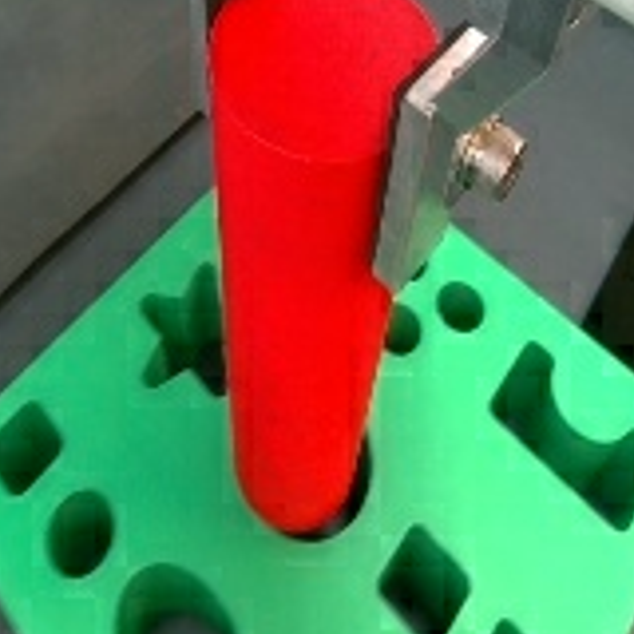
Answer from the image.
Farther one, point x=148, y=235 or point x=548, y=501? Of point x=148, y=235 and point x=548, y=501, the more distant from the viewpoint is point x=148, y=235.
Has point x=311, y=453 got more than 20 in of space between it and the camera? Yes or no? no
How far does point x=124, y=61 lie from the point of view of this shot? From the look of it, point x=124, y=61 is 15.0 in from the camera.
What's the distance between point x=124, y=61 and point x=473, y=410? The vector from point x=124, y=61 to point x=473, y=410 has a length of 10.4 in.
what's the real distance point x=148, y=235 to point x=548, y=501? The Euclidean distance from point x=148, y=235 to point x=548, y=501 measures 9.6 in.
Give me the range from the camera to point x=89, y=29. The range from the camera to point x=89, y=29 is 14.4 in.
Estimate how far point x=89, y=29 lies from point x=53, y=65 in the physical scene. The Euclidean distance from point x=53, y=65 to point x=89, y=29 measures 1.1 in.
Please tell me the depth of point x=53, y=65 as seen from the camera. From where the picture was taken, point x=53, y=65 is about 13.9 in away.
